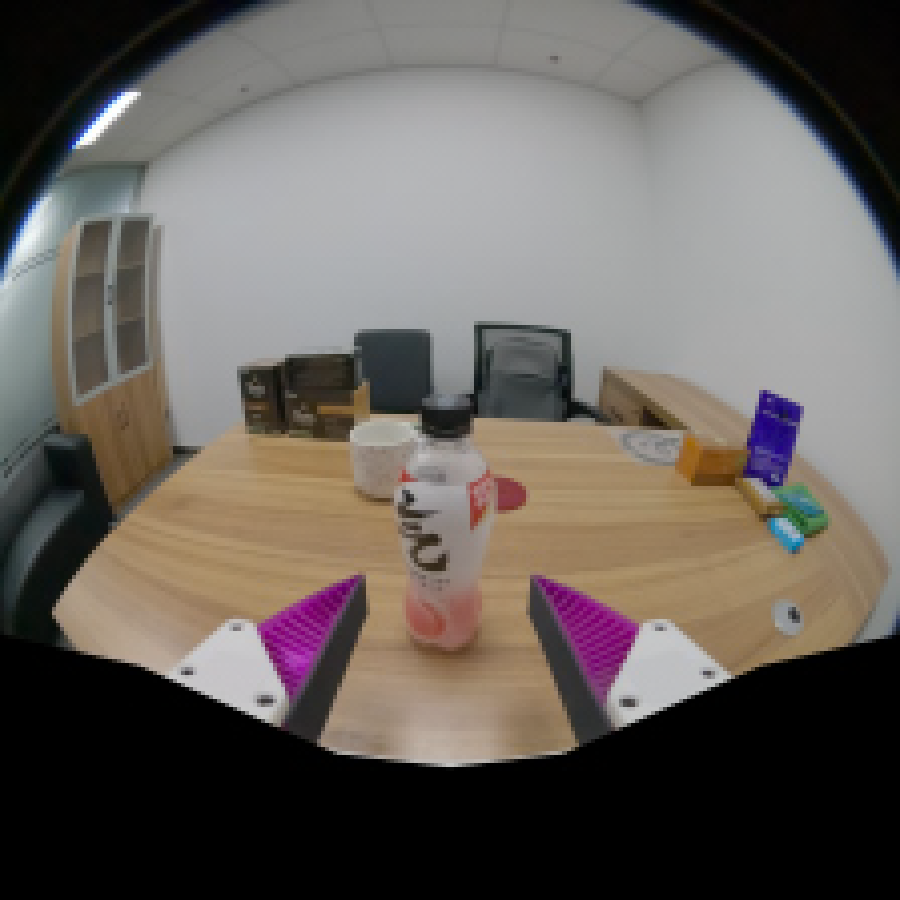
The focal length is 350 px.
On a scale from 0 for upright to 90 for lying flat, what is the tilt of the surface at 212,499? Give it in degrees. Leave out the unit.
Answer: 90
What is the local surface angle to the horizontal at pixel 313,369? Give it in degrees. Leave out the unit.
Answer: 89
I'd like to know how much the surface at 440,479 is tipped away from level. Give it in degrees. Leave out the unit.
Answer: 57
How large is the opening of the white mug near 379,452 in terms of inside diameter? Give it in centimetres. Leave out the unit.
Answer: 8.4
